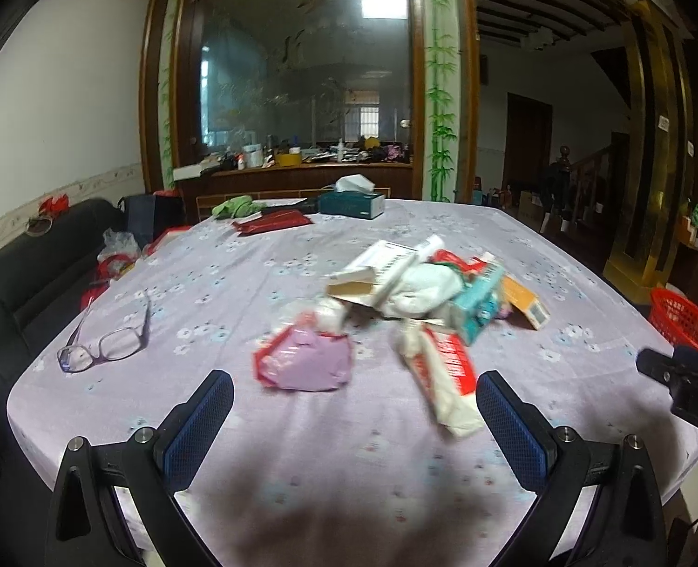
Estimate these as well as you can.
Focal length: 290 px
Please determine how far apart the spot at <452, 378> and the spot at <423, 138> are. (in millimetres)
Measured in 3D, the distance from the spot at <452, 378> to the spot at <423, 138> is 1226 mm.
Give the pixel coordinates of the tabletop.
<357, 445>
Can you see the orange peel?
No.
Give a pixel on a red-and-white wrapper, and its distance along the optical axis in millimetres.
<443, 375>, 183 mm
